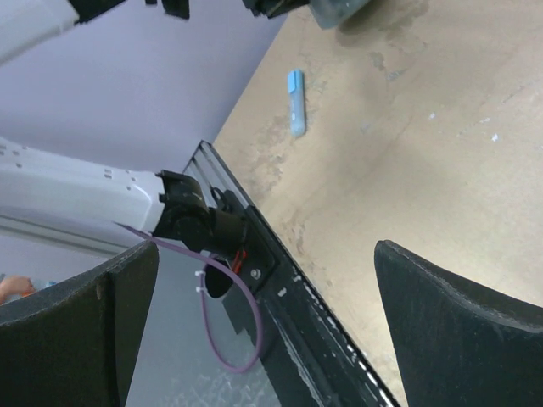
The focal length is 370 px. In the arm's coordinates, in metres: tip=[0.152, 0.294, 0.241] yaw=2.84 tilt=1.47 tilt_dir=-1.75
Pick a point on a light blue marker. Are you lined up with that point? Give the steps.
Light blue marker: pixel (296, 93)
Where the gripper would land if it went straight down: (490, 325)
Error right in the picture ≈ -0.166 m
Error up in the picture ≈ 0.362 m
Picture right, in the arm's axes = (cos(yaw), sin(yaw)) = (cos(2.84), sin(2.84)) = (-0.955, 0.297)
Picture up, in the arm's axes = (-sin(yaw), cos(yaw)) = (-0.297, -0.955)
Move = error right · picture right + error up · picture up = -0.166 · (-0.955, 0.297) + 0.362 · (-0.297, -0.955) = (0.051, -0.395) m
Goal = tip + move = (0.152, 0.294) + (0.051, -0.395) = (0.203, -0.101) m
Distance to move = √(0.051² + (-0.395)²) = 0.398 m
Lined up (within 0.02 m)? 0.398 ≥ 0.02, so no
